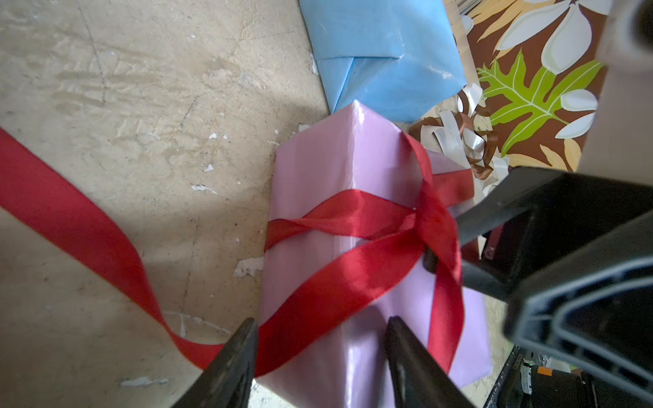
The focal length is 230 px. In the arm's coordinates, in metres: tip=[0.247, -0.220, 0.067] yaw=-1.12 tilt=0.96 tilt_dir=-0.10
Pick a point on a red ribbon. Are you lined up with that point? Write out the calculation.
Red ribbon: at (338, 282)
Spot straight below the gripper: (325, 331)
Gap right in the image ≈ -0.003 m
Gap up in the image ≈ 0.018 m
Image right, in the arm's axes = (cos(yaw), sin(yaw)) = (cos(-1.12), sin(-1.12)) = (0.436, -0.900)
Image up, in the arm's axes = (-sin(yaw), cos(yaw)) = (0.900, 0.436)
Move = gap right × image right + gap up × image up = -0.003 × (0.436, -0.900) + 0.018 × (0.900, 0.436) = (0.015, 0.011) m
Target = tip + move = (0.247, -0.220) + (0.015, 0.011) = (0.262, -0.209) m
Distance to move = √(0.015² + 0.011²) = 0.019 m
Lined up (within 0.02 m)? 0.019 < 0.02, so yes
